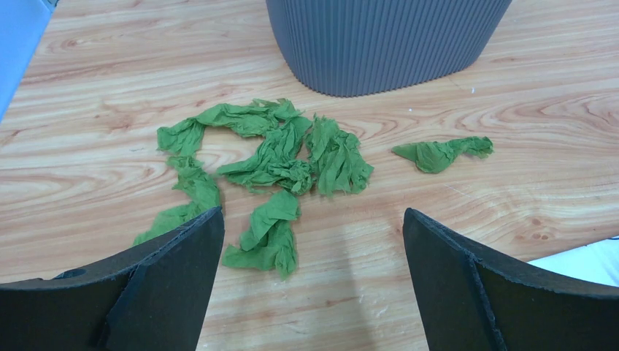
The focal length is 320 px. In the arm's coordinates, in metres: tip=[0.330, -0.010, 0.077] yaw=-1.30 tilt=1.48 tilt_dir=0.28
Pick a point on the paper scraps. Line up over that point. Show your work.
Paper scraps: at (277, 157)
Going straight down, the gripper lands at: (319, 263)
Gap right in the image ≈ -0.030 m
Gap up in the image ≈ 0.078 m
Image right, in the arm's axes = (cos(yaw), sin(yaw)) = (cos(-1.30), sin(-1.30)) = (0.267, -0.964)
Image up, in the arm's axes = (-sin(yaw), cos(yaw)) = (0.964, 0.267)
Move = gap right · image right + gap up · image up = -0.030 · (0.267, -0.964) + 0.078 · (0.964, 0.267) = (0.067, 0.050) m
New position = tip + move = (0.330, -0.010) + (0.067, 0.050) = (0.397, 0.040) m
Length of the move = √(0.067² + 0.050²) = 0.084 m
Lined up to begin with (within 0.02 m)? 0.084 ≥ 0.02, so no
